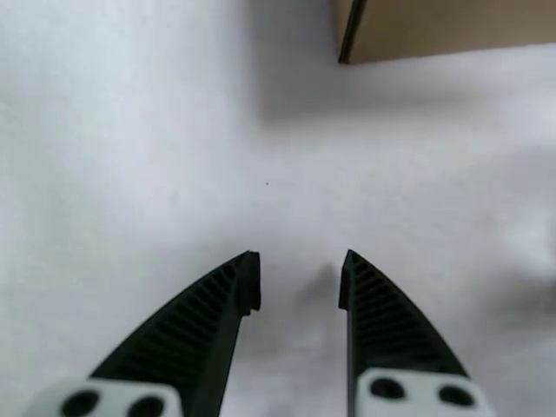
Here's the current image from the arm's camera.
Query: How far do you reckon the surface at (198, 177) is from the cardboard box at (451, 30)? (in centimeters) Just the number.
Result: 9
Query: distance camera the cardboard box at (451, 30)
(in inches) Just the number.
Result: 5
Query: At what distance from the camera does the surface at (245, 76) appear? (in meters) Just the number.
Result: 0.14
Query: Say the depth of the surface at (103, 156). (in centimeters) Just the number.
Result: 14
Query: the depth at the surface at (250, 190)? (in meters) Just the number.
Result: 0.13
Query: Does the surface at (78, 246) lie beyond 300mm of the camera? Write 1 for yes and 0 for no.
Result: 0
